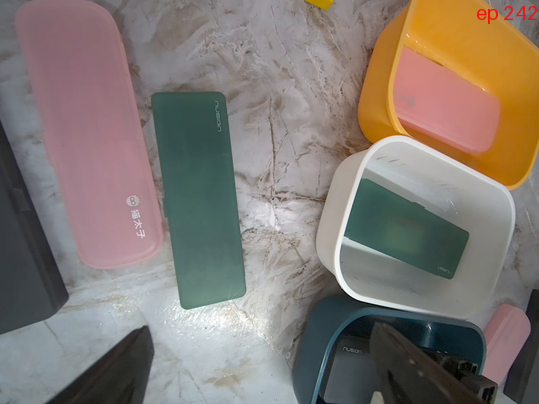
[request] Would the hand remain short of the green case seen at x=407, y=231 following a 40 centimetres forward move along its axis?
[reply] No
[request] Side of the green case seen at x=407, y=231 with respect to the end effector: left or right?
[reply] right
